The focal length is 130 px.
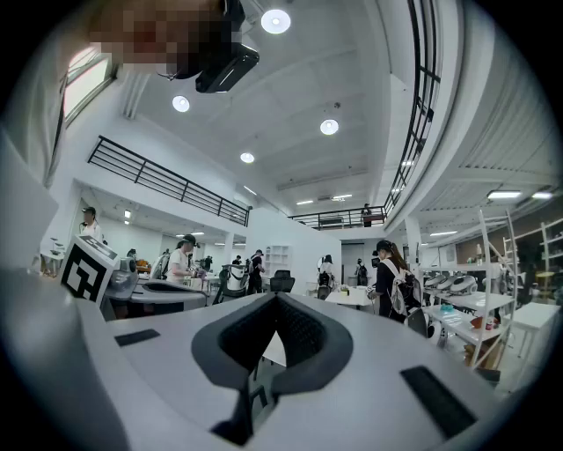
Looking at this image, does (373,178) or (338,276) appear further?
(373,178)

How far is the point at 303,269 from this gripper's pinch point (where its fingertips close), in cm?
427.1

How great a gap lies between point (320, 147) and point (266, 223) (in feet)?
12.451

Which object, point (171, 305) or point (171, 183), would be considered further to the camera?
point (171, 183)

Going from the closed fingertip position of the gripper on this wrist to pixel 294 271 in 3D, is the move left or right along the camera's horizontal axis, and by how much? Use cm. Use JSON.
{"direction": "right", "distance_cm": 52.1}

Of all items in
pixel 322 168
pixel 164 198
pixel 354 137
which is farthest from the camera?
pixel 322 168

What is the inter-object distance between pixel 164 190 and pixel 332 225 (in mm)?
6659

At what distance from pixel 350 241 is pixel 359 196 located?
10.665 feet

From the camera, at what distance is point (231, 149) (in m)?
4.817

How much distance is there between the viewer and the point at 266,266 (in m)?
4.700

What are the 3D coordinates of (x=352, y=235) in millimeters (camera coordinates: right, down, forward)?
(2998, 336, 4991)

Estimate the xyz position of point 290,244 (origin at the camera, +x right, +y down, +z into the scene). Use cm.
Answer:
(41.8, 58.9, 452.5)

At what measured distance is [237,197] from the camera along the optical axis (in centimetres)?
634.0

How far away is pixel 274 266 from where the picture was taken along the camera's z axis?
4595 millimetres

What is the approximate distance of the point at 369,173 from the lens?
556.5 cm

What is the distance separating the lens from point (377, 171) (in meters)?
4.643

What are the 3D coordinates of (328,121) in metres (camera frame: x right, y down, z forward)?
(1.336, -2.840, 2.872)

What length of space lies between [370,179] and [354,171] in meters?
1.001

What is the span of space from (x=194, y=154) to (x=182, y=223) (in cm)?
265.9

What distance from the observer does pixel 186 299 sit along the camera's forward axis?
14.7 centimetres

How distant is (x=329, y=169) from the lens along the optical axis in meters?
5.899

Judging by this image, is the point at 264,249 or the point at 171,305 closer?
the point at 171,305

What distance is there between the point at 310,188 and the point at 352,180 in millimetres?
2334

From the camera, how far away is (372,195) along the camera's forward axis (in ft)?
20.733

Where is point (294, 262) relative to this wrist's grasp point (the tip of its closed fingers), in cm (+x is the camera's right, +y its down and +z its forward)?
(52.6, 112.6, 419.0)

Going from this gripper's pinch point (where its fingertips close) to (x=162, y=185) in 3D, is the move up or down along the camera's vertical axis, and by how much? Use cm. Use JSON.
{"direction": "up", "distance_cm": 132.0}

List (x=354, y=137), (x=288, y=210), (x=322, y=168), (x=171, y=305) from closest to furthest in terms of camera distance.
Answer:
1. (x=171, y=305)
2. (x=354, y=137)
3. (x=322, y=168)
4. (x=288, y=210)
